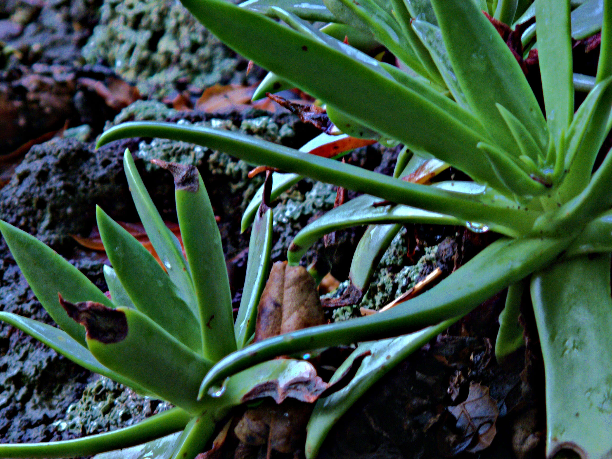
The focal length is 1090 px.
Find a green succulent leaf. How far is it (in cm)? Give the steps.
Pixel: (329, 173)
Edge pixels: (105, 131), (529, 223)
Apparent size = √((529 − 105)² + (223 − 131)²) = 434 px
Actual size ≈ 14.3 cm
Depth = focal length × actual size ÷ apparent size = 1090 × 14.3 ÷ 434 = 35.9 cm
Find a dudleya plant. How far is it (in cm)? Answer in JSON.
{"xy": [145, 351], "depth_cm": 37.2}
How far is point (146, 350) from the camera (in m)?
0.373
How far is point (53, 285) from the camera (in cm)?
42.4
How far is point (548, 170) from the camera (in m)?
0.370
